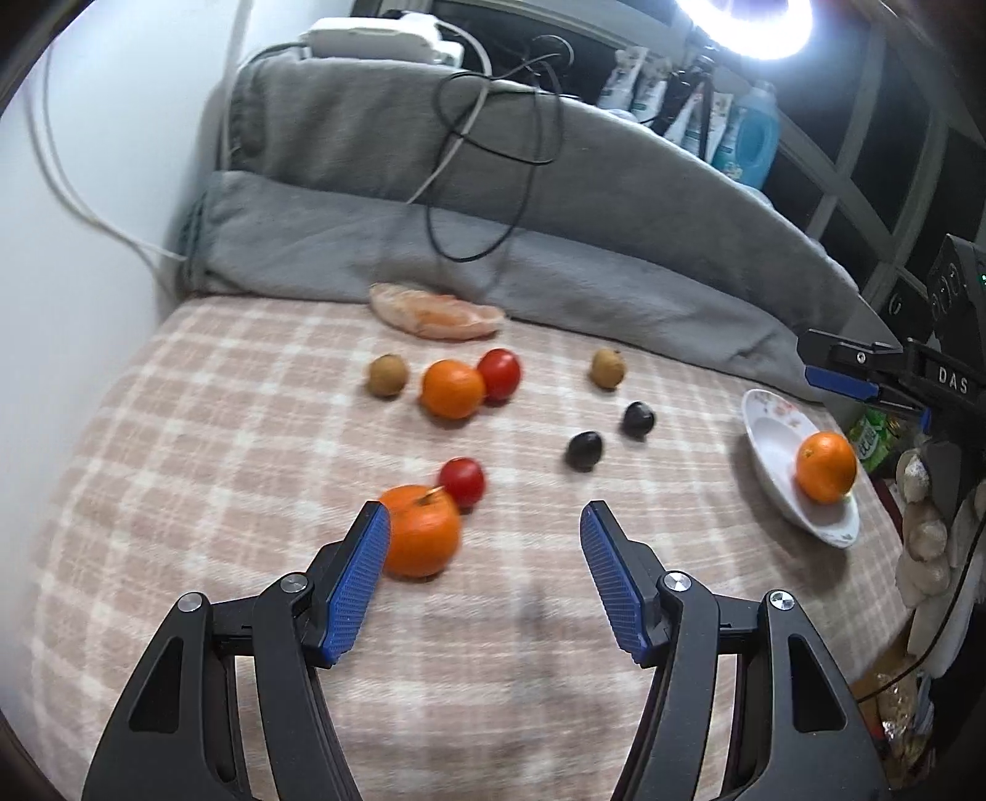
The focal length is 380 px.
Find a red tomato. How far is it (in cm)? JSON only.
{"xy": [463, 482], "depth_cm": 17.7}
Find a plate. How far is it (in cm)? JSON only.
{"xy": [771, 431], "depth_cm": 29.7}
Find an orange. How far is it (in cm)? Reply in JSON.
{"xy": [422, 530], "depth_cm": 14.1}
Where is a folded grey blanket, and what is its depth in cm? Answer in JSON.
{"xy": [554, 259], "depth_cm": 30.1}
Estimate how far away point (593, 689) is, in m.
0.128
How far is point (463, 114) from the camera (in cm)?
24.1
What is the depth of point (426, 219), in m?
0.285
